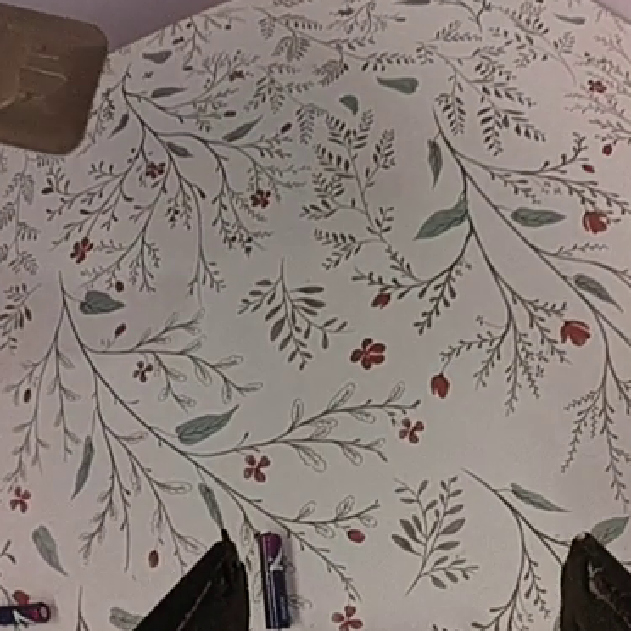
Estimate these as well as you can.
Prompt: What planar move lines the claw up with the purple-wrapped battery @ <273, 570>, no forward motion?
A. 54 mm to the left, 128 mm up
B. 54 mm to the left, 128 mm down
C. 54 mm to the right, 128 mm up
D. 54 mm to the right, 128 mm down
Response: B

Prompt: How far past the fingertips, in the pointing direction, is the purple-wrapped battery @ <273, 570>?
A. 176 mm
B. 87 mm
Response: B

